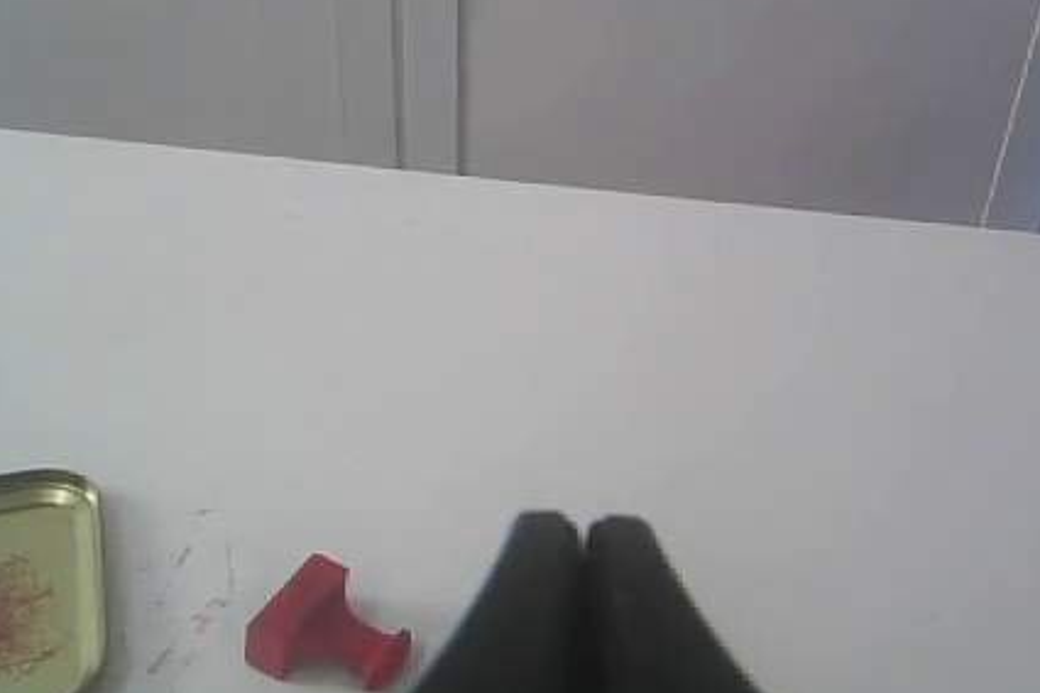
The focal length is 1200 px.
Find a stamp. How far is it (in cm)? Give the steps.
Location: (321, 630)
Endpoints: (274, 594), (379, 689)
Span in pixels = sqrt((379 - 274)^2 + (689 - 594)^2) = 142 px
True span ≈ 5.2 cm
Depth = focal length * true span / span in pixels = 1200 * 5.2 / 142 = 43.9 cm
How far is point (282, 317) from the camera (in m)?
0.633
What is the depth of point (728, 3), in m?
1.007
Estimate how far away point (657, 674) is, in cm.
8.2
